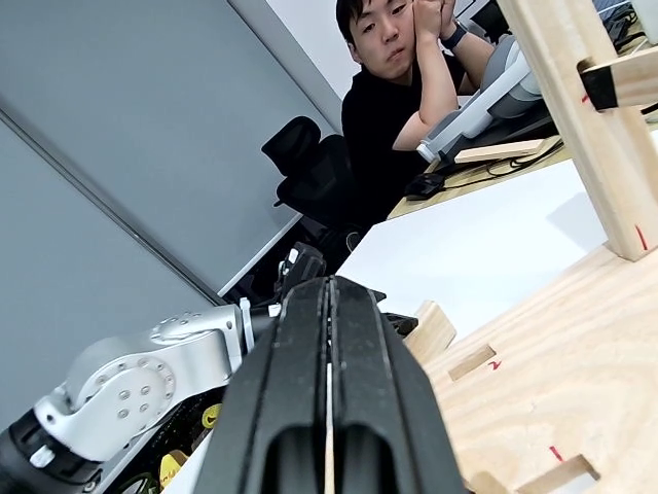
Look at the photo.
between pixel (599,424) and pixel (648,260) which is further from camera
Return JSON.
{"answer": "pixel (648,260)"}

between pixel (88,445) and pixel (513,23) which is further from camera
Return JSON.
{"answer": "pixel (88,445)"}

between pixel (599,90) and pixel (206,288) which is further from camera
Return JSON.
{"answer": "pixel (206,288)"}

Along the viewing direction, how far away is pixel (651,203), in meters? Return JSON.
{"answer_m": 0.187}

